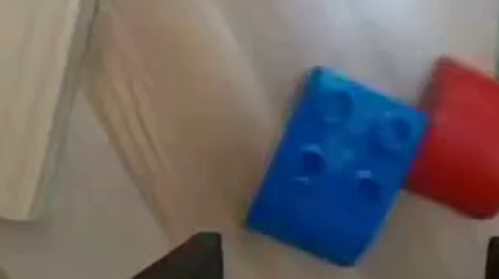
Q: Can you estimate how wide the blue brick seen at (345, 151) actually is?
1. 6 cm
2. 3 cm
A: 2. 3 cm
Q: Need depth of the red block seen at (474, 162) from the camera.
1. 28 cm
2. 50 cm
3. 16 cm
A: 3. 16 cm
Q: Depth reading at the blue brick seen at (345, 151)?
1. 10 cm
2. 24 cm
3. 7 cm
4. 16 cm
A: 4. 16 cm
